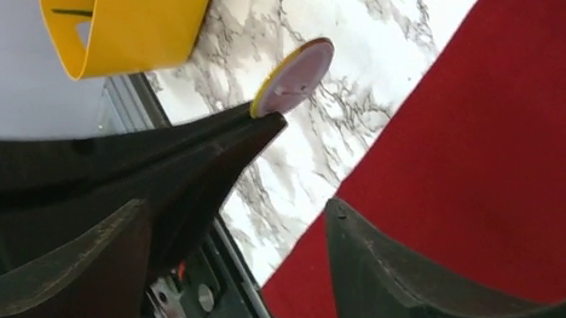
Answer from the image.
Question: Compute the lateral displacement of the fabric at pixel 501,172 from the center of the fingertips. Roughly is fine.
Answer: Right 13 cm.

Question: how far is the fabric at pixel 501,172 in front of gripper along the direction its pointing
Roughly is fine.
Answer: About 7 cm.

